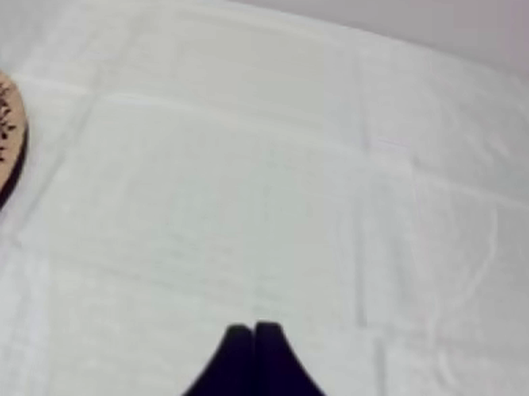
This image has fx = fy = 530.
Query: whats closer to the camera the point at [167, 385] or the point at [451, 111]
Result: the point at [167, 385]
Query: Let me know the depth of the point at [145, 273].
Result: 309 millimetres
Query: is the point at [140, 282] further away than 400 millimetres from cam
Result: no
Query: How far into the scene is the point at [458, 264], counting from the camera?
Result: 381 millimetres
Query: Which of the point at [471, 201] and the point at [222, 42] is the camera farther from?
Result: the point at [222, 42]
